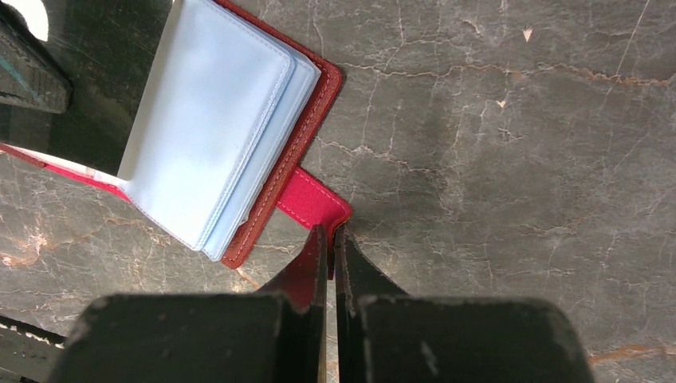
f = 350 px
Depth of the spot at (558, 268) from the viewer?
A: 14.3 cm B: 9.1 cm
A
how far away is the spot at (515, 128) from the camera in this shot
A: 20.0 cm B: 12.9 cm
B
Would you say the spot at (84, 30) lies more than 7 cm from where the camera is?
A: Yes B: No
A
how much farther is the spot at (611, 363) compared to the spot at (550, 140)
2.5 cm
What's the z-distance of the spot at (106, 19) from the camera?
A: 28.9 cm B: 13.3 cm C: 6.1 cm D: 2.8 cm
B
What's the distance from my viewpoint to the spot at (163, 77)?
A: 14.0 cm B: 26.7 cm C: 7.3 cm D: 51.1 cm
A
